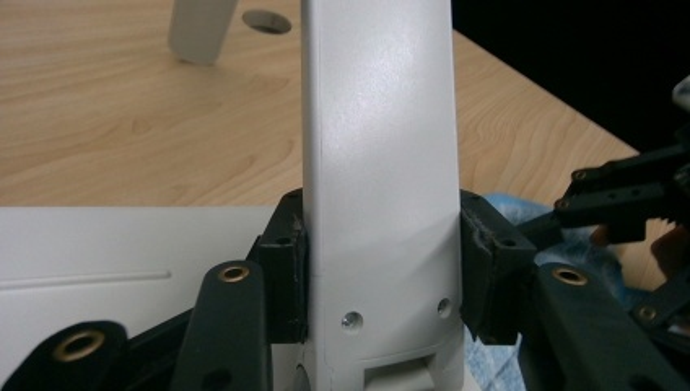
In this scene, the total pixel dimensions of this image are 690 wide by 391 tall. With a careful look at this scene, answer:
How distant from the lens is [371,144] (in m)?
0.080

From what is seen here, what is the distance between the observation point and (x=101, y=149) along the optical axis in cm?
21.0

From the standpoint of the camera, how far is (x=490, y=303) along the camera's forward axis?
0.245 feet

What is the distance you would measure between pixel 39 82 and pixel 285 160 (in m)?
0.166

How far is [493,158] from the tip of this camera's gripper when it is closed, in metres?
0.236

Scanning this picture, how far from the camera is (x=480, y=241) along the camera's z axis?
7.8cm

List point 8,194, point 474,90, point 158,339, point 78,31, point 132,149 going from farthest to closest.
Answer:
1. point 474,90
2. point 78,31
3. point 132,149
4. point 8,194
5. point 158,339

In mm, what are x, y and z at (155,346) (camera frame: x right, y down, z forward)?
(-34, 27, 62)

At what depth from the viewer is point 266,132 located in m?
0.256

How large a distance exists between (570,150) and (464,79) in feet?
0.436

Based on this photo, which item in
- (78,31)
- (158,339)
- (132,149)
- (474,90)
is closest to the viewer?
(158,339)

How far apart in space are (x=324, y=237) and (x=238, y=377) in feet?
0.117

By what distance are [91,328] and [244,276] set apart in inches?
1.01

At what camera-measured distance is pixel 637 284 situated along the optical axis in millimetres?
255

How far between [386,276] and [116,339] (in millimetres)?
53

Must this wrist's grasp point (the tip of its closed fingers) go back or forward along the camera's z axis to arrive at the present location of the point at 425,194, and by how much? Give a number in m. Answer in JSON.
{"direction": "back", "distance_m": 0.030}

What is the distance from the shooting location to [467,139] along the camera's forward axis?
1.049ft

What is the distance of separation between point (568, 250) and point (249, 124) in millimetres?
240

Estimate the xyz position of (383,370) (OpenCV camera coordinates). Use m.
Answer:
(0.009, 0.043, 0.087)

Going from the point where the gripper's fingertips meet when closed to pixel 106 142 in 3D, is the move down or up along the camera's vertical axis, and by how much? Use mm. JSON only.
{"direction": "up", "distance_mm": 40}

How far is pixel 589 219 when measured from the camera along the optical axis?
0.199 metres

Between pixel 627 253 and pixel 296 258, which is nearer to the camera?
pixel 296 258

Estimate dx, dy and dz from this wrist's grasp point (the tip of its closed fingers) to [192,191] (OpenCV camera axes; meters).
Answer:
(-0.100, -0.010, 0.095)

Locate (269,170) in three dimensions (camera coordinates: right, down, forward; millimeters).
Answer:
(-50, -17, 234)

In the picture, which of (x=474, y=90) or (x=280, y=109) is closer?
(x=280, y=109)

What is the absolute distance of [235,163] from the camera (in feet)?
0.755

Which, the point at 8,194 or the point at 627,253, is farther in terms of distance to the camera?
the point at 627,253
